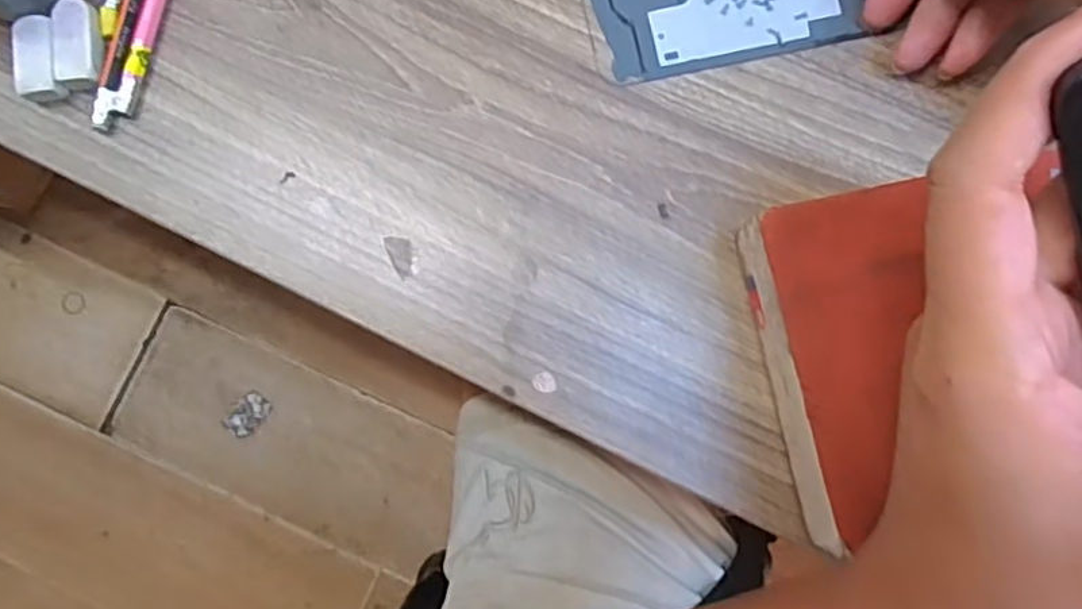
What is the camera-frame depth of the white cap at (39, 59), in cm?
31.0
